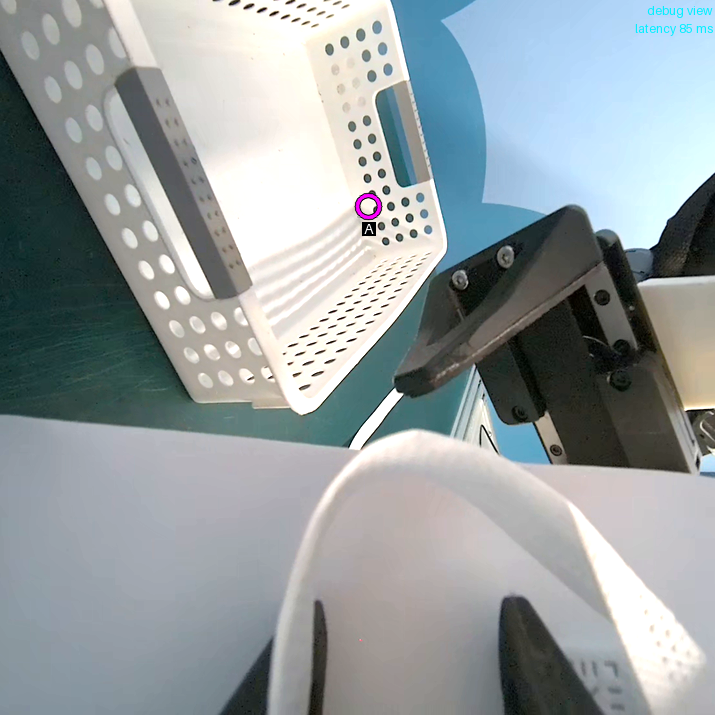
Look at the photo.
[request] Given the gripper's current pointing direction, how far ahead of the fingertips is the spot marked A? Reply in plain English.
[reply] Looks like 38.3 centimetres.
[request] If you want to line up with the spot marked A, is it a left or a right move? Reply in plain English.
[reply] Left, as far as I can tell.
